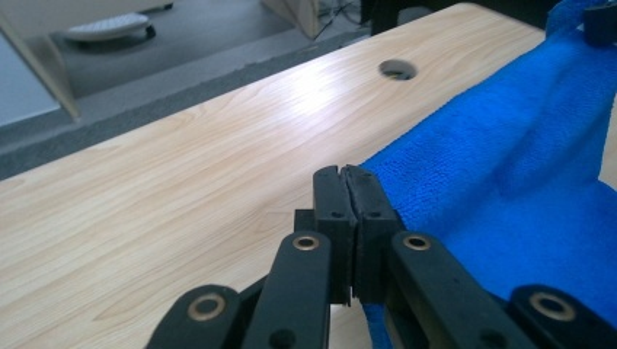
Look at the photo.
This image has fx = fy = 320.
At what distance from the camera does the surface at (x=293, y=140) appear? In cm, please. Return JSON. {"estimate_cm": 32.7}
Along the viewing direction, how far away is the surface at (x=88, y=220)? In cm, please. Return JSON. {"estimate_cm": 26.8}
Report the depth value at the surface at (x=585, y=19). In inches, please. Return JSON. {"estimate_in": 7.7}
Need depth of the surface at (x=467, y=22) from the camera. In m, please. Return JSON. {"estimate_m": 0.490}
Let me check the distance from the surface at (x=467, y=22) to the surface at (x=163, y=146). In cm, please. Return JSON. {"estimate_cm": 47.8}
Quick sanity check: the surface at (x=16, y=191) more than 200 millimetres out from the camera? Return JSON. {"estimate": true}
